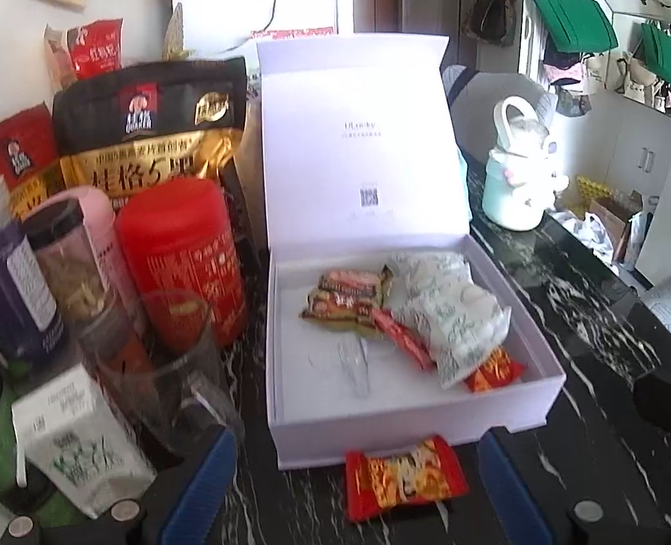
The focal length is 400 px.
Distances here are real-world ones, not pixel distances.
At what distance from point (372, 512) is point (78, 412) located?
19.2 centimetres

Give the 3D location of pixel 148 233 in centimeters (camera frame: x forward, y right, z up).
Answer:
(29.3, -14.9, 3.4)

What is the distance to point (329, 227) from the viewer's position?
42.3 centimetres

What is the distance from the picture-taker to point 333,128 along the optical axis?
0.43m

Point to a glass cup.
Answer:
(171, 371)

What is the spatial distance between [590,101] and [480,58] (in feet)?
2.57

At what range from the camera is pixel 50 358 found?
0.646 ft

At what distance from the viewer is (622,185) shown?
1962 mm

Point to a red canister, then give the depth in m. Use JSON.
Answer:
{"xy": [184, 267], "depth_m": 0.312}

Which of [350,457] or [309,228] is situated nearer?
[350,457]

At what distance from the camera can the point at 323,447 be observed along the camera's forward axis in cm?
26.0

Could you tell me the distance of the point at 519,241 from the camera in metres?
0.53

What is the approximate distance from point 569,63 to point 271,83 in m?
1.90

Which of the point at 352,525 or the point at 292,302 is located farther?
the point at 292,302

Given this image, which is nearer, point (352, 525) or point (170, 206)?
point (352, 525)

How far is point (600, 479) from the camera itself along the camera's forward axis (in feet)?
0.76

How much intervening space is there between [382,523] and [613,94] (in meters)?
2.66

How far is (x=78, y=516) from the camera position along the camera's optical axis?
0.694ft

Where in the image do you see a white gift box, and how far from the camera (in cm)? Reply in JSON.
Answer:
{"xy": [418, 423], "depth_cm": 25.7}

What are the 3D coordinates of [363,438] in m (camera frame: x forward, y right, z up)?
(0.259, 0.019, -0.114)
